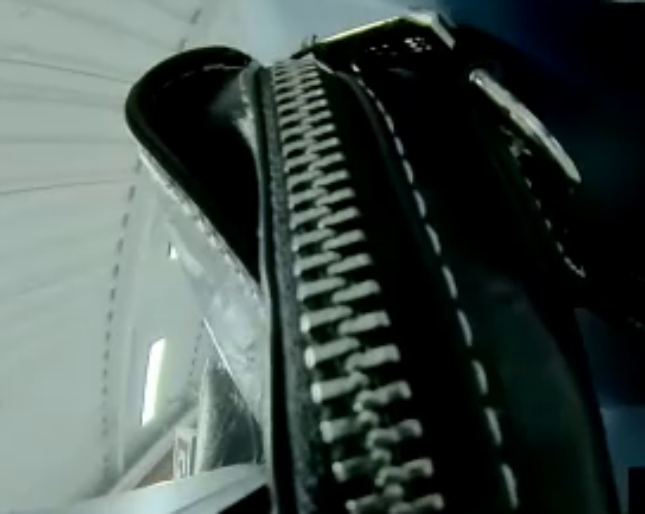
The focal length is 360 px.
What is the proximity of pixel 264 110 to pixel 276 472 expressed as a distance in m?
0.11

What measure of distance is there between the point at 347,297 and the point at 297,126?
0.06 metres

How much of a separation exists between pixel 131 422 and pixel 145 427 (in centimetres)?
30.9

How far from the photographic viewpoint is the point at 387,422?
0.236 feet

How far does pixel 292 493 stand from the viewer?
0.241 ft

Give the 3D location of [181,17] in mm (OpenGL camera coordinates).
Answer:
(-1208, 1857, -2714)

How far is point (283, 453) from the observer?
0.260ft

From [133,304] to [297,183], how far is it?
4.03 metres

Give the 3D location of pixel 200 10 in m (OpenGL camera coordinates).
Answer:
(-1.098, 1.974, -2.795)

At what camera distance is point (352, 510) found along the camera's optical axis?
6.7cm

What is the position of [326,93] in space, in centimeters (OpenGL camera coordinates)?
(-0.1, 5.4, -11.9)

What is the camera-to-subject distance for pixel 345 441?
7.3cm

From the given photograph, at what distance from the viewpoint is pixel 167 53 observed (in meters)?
2.76

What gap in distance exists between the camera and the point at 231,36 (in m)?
3.14

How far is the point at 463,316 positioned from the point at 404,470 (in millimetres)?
39

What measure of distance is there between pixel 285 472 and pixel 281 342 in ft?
0.10

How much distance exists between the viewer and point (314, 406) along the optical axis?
79 millimetres

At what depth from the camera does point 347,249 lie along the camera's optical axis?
0.302 feet
